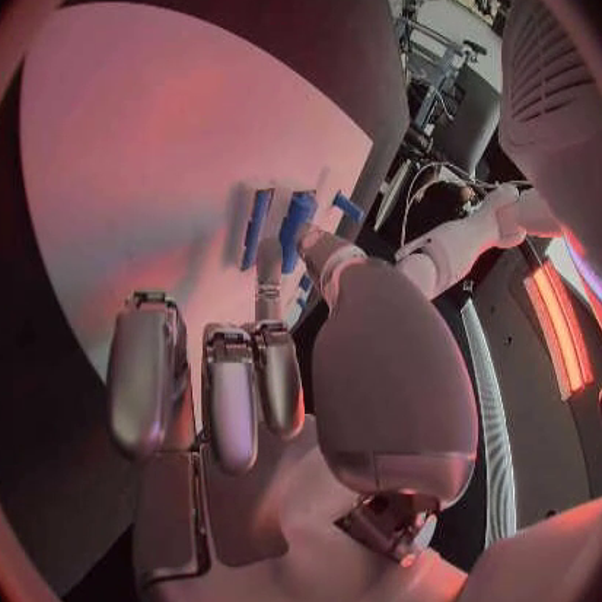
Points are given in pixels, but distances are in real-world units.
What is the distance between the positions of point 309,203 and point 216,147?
81mm

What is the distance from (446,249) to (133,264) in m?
0.491

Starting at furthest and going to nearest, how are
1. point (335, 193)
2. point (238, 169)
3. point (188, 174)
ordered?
point (335, 193)
point (238, 169)
point (188, 174)

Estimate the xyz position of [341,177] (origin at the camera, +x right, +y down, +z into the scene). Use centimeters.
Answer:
(5.5, -13.3, 24.1)

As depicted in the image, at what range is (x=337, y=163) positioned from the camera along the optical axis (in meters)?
0.209

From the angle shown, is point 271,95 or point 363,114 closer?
point 271,95

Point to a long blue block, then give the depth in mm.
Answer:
(258,223), 128 mm

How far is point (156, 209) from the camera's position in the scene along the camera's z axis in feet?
0.246

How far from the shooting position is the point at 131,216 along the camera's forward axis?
0.065 metres

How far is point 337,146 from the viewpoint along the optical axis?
185mm

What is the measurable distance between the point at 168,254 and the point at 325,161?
164mm

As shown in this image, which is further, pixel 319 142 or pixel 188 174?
pixel 319 142

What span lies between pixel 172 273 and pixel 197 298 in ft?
0.106

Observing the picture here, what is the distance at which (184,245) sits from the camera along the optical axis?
0.331 feet

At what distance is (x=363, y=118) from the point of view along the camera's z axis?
0.201 meters

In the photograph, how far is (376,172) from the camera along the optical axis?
41.3 centimetres

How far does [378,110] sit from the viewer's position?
220 mm

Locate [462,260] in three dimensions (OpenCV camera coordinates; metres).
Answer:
(0.365, -0.075, 0.352)
